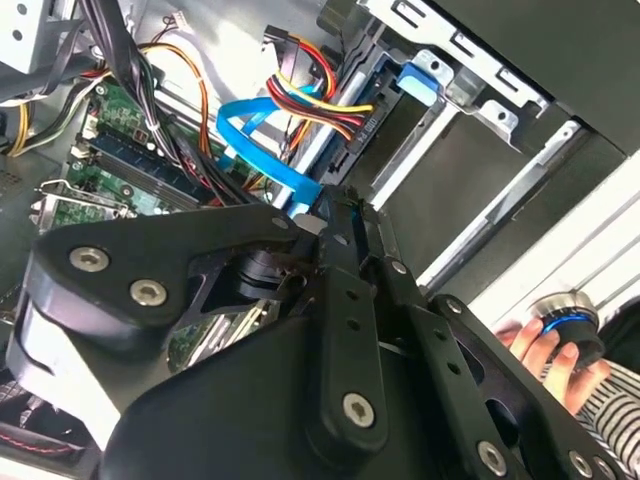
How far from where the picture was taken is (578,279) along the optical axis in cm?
40.1

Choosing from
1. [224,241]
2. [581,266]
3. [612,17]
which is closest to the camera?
[224,241]

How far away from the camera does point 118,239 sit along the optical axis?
76 millimetres

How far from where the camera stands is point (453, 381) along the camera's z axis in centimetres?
7.9

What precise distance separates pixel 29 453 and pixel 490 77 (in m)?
0.38

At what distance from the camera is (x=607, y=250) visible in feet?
1.25

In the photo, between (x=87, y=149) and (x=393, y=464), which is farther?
(x=87, y=149)

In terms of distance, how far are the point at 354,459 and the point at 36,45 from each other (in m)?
0.18

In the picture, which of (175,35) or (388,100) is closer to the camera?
(388,100)

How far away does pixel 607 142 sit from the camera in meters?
0.15

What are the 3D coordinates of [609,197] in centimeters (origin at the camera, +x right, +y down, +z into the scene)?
(26.3, -3.7, 35.4)

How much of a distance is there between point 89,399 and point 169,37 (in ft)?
0.96

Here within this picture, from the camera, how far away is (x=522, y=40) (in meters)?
0.13

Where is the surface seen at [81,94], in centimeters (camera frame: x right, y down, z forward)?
(-17.6, -10.7, 29.3)

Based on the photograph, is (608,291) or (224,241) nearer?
(224,241)

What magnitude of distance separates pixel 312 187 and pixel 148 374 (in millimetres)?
112

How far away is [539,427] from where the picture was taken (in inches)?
3.38

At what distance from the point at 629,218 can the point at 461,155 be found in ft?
0.73

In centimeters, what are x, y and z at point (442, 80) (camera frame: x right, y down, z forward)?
(4.9, -6.2, 15.5)

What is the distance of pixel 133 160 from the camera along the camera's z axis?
0.30 meters

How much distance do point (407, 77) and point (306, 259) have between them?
0.09 m

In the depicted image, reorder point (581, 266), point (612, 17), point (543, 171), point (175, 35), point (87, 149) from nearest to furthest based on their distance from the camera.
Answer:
1. point (612, 17)
2. point (543, 171)
3. point (175, 35)
4. point (87, 149)
5. point (581, 266)

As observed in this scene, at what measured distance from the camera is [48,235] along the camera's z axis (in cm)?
6.9
